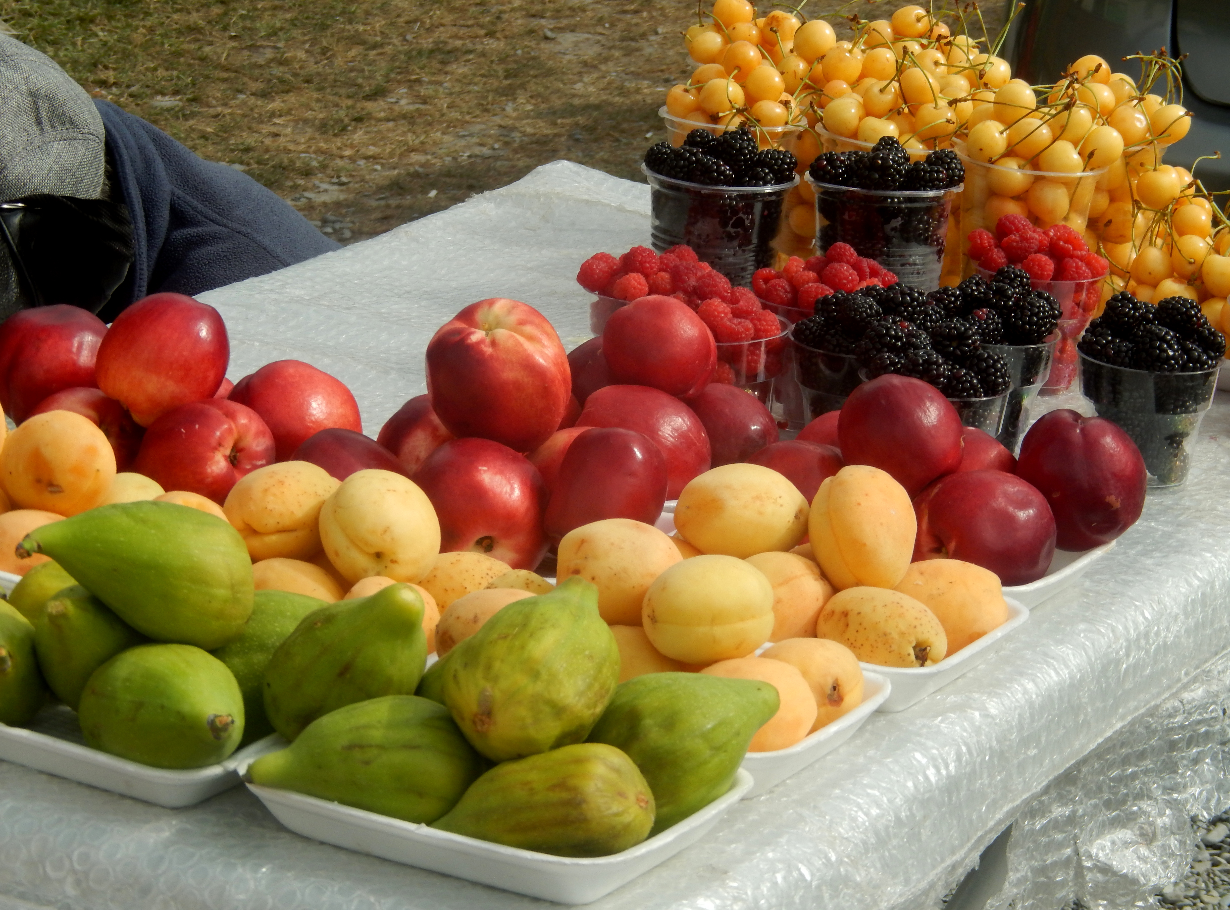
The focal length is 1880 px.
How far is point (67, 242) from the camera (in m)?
1.336
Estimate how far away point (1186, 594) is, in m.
0.813
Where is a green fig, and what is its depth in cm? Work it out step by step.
Position in the image: (158, 568)
Opposite edges: (35, 529), (251, 603)
Size in pixels = √((251 - 35)² + (603 - 529)²) = 228 px
True size ≈ 7.4 cm
Depth = focal length · true size / size in pixels = 1880 · 7.4 / 228 = 61.0 cm
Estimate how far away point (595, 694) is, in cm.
58.5
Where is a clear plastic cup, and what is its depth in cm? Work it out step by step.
Position in the image: (1021, 198)
Opposite edges: (961, 203), (1092, 192)
Size in pixels = √((1092 - 961)² + (203 - 192)²) = 131 px
True size ≈ 7.5 cm
Depth = focal length · true size / size in pixels = 1880 · 7.5 / 131 = 107.6 cm
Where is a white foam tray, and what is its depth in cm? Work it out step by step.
Position in the image: (947, 667)
Opposite edges: (880, 706), (1028, 618)
Size in pixels = √((1028 - 880)² + (706 - 618)²) = 172 px
True size ≈ 6.4 cm
Depth = focal length · true size / size in pixels = 1880 · 6.4 / 172 = 70.0 cm
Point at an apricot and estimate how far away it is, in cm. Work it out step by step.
Position in the image: (740, 511)
Opposite edges: (675, 511), (807, 512)
Size in pixels = √((807 - 675)² + (512 - 511)²) = 132 px
True size ≈ 5.2 cm
Depth = focal length · true size / size in pixels = 1880 · 5.2 / 132 = 74.1 cm
